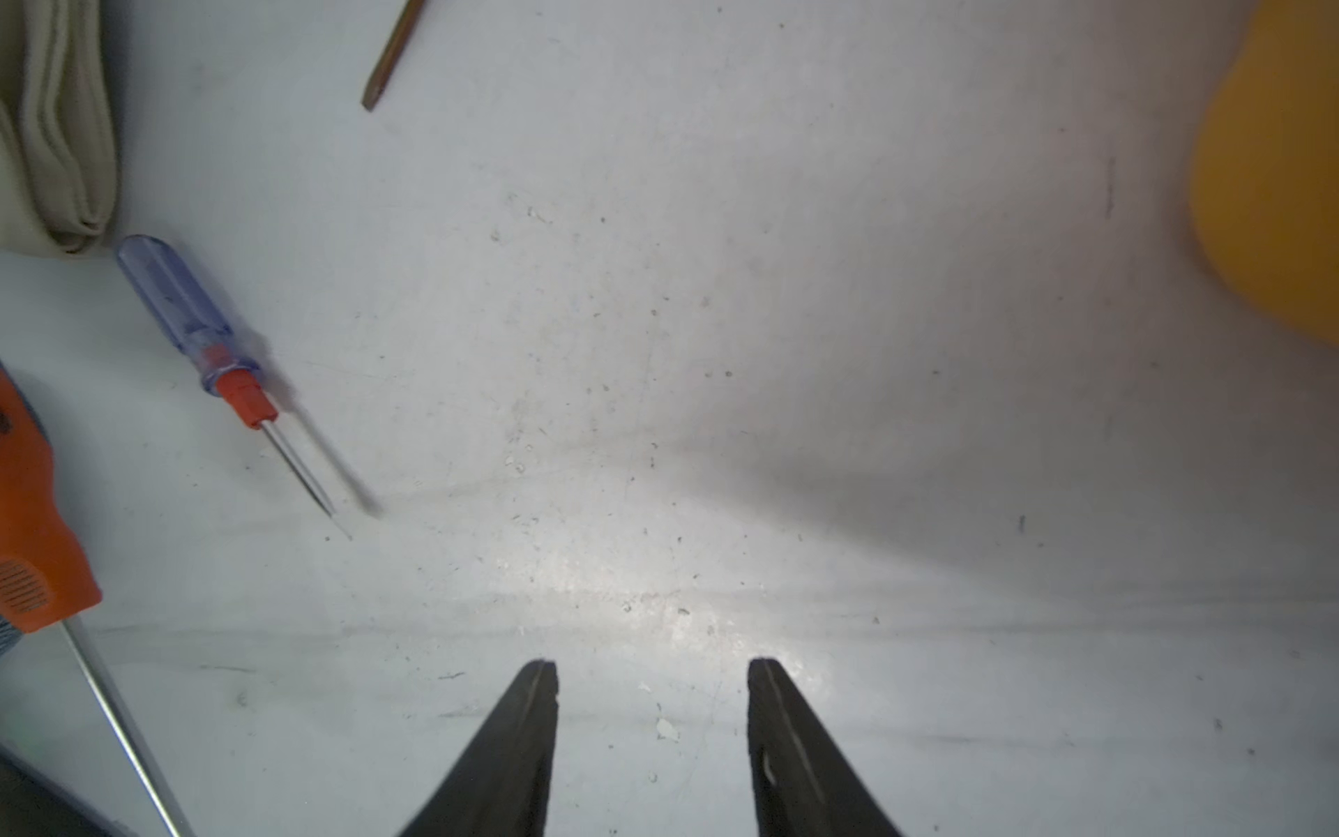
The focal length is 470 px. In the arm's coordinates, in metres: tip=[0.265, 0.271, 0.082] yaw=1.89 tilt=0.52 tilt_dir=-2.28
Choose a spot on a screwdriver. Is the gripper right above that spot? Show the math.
Screwdriver: at (192, 323)
Where the gripper would land: (710, 578)
Gap right in the image ≈ -0.216 m
Gap up in the image ≈ 0.085 m
Image right, in the arm's axes = (cos(yaw), sin(yaw)) = (cos(1.89), sin(1.89)) = (-0.314, 0.949)
Image up, in the arm's axes = (-sin(yaw), cos(yaw)) = (-0.949, -0.314)
Move = gap right × image right + gap up × image up = -0.216 × (-0.314, 0.949) + 0.085 × (-0.949, -0.314) = (-0.013, -0.232) m
Goal = tip + move = (0.265, 0.271) + (-0.013, -0.232) = (0.252, 0.039) m
Distance to move = √((-0.013)² + (-0.232)²) = 0.232 m
Lined up (within 0.02 m)? 0.232 ≥ 0.02, so no
